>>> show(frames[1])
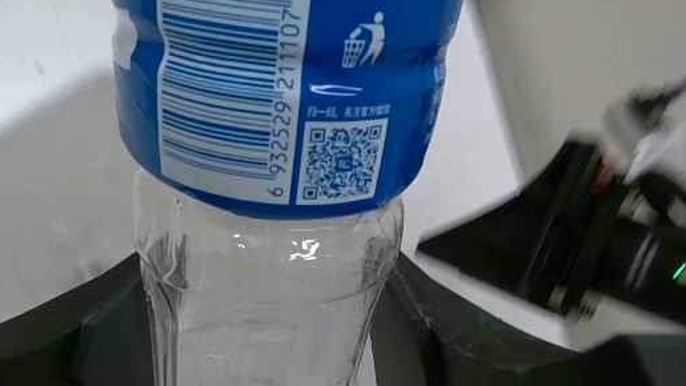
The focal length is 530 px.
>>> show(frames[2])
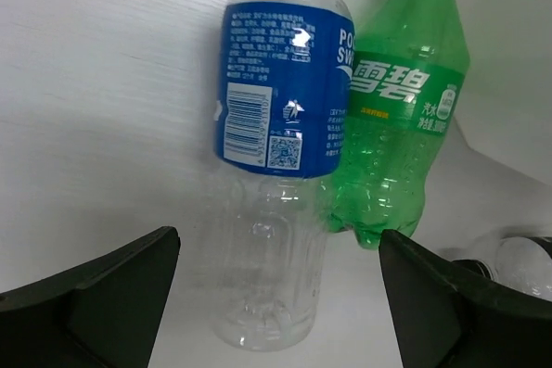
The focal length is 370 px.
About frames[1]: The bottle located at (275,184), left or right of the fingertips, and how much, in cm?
Measured left/right from the fingertips, the bottle located at (275,184) sits 0.3 centimeters to the right.

